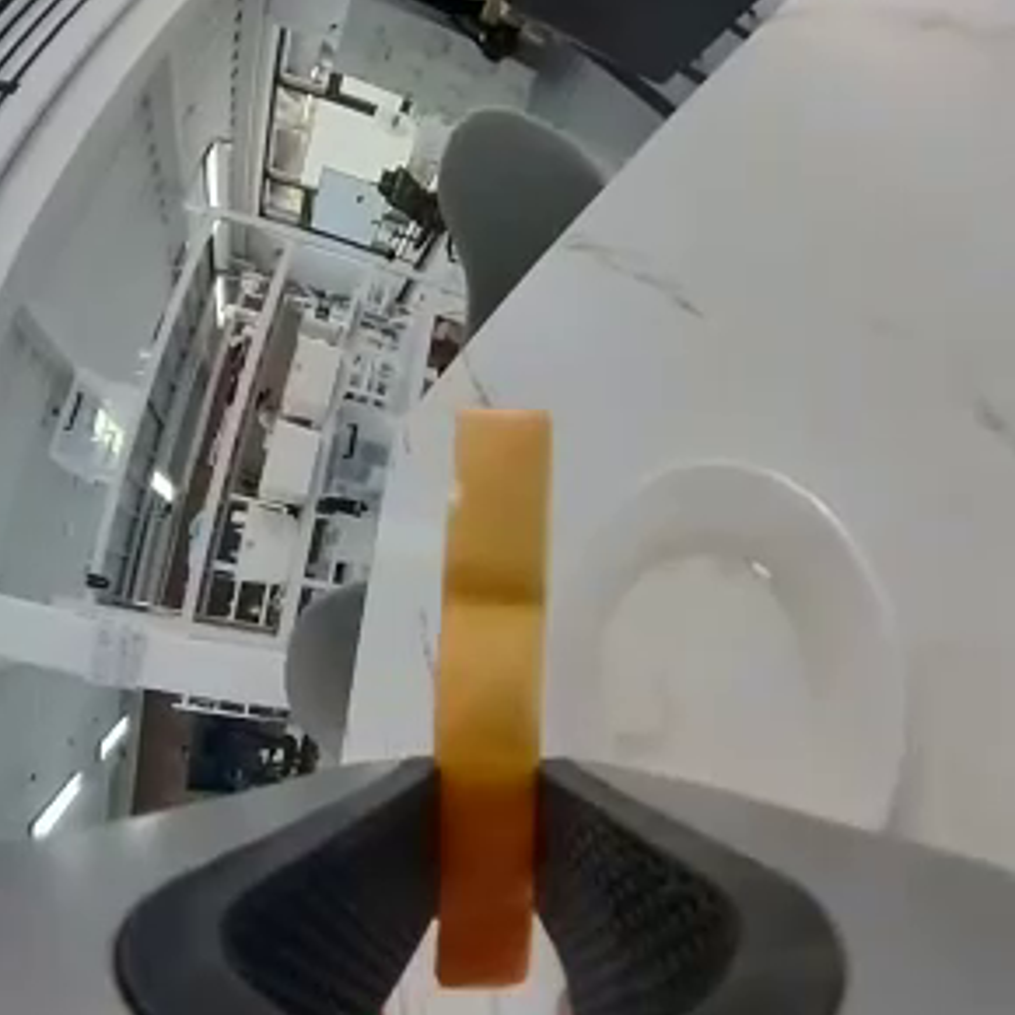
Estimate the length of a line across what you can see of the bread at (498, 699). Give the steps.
Actual size ≈ 2.1 cm
Edge pixels: (434, 697), (539, 701)
Size in pixels = √((539 − 434)² + (701 − 697)²) = 105 px
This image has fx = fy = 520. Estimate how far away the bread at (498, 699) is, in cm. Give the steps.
Depth = focal length × actual size / size in pixels = 520 × 2.1 / 105 = 10.4 cm
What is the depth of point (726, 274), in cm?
18.0
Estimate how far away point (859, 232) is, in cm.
12.7
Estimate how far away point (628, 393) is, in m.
0.23
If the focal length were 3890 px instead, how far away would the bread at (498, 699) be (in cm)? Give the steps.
Depth = focal length × actual size / size in pixels = 3890 × 2.1 / 105 = 77.8 cm
